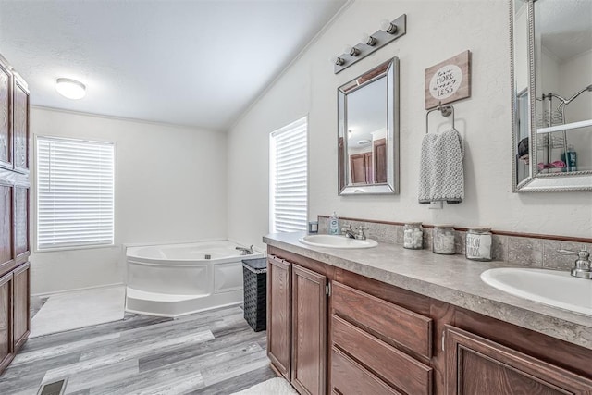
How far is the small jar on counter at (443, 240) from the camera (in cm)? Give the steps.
Opposite edges: (443, 225), (443, 254)
Real span ≈ 14.4 cm
Span in the image = 254 - 225 = 29 px
Focal length ≈ 280 px
Depth = focal length * real span / span in the image = 280 * 14.4 / 29 = 139.0 cm
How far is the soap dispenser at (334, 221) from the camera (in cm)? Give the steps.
Opposite edges: (334, 211), (334, 234)
Real span ≈ 17.9 cm
Span in the image = 234 - 211 = 23 px
Depth = focal length * real span / span in the image = 280 * 17.9 / 23 = 217.9 cm
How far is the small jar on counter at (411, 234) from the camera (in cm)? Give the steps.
Opposite edges: (413, 222), (413, 249)
Real span ≈ 14.8 cm
Span in the image = 249 - 222 = 27 px
Depth = focal length * real span / span in the image = 280 * 14.8 / 27 = 153.5 cm
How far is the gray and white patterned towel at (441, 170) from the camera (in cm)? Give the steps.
Opposite edges: (450, 128), (450, 202)
Real span ≈ 36.7 cm
Span in the image = 202 - 128 = 74 px
Depth = focal length * real span / span in the image = 280 * 36.7 / 74 = 138.9 cm
